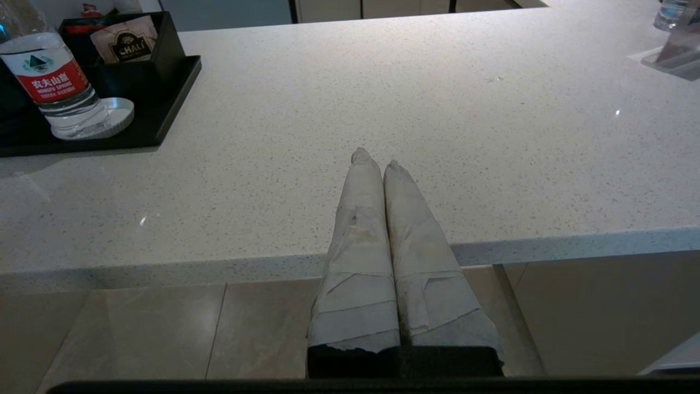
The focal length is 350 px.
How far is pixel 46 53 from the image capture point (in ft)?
1.305

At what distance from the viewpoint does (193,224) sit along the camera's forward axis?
1.228 feet

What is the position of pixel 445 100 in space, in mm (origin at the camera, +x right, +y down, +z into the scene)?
(136, -143, 509)

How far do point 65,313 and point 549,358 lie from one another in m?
1.526

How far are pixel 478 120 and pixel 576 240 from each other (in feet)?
0.664

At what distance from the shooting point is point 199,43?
69.7 centimetres

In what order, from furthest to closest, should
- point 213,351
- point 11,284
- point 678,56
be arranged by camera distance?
1. point 213,351
2. point 678,56
3. point 11,284

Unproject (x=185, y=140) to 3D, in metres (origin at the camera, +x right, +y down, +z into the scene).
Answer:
(-0.227, -0.080, 0.478)

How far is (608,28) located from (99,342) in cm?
159.8

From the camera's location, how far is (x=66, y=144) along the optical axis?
468 millimetres

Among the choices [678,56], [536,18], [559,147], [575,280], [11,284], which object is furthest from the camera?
[575,280]

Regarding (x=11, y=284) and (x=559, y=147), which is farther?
(x=559, y=147)

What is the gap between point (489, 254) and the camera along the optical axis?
0.351 meters

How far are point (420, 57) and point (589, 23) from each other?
360 millimetres

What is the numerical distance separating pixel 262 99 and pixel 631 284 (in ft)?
2.477

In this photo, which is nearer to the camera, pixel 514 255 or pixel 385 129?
pixel 514 255

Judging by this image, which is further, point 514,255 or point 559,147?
point 559,147

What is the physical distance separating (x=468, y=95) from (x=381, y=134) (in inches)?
6.22

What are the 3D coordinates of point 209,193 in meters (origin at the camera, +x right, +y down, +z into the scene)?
(-0.164, -0.007, 0.405)

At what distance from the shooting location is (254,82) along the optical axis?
22.77 inches

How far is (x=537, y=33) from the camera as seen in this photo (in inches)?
25.58

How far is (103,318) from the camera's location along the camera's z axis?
3.885ft

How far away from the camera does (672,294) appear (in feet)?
1.907
